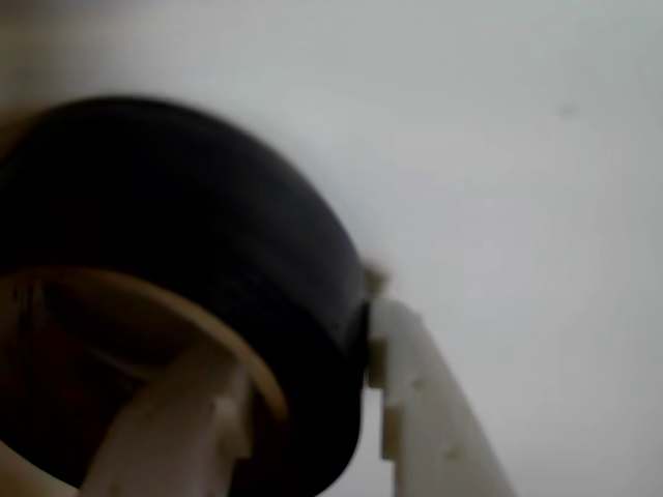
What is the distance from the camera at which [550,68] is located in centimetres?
7.8

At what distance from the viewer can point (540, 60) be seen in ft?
0.254

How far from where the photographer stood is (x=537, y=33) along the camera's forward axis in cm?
7.4

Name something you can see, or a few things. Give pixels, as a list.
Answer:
- black tape roll (208,237)

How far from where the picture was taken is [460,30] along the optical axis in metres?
0.076

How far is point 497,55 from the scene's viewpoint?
0.078 m

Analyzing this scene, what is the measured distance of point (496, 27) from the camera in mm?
75
